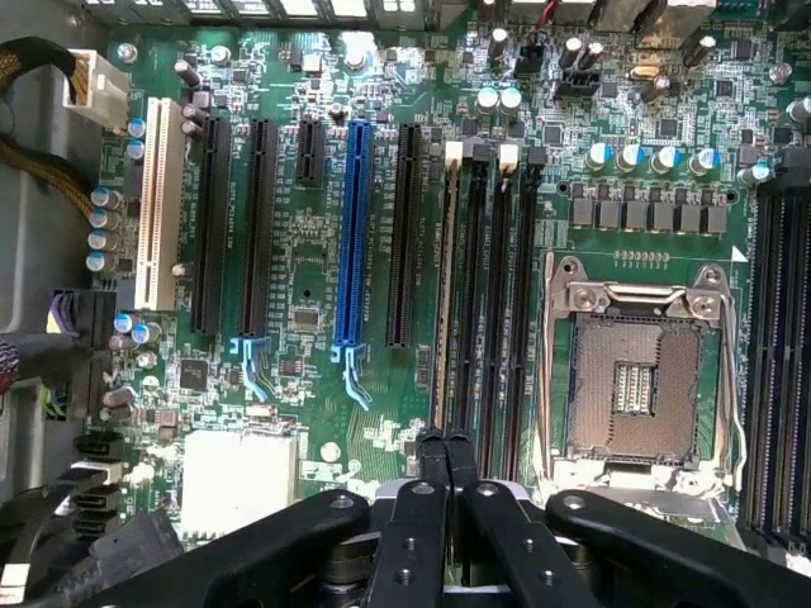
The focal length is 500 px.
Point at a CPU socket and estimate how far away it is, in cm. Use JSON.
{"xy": [630, 381], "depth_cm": 19.8}
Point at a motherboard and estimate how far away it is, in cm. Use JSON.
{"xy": [304, 253], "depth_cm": 20.9}
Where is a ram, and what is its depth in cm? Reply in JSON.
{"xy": [446, 291], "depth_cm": 20.3}
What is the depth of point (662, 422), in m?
0.197
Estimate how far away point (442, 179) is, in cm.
20.5
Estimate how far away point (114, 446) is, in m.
0.209
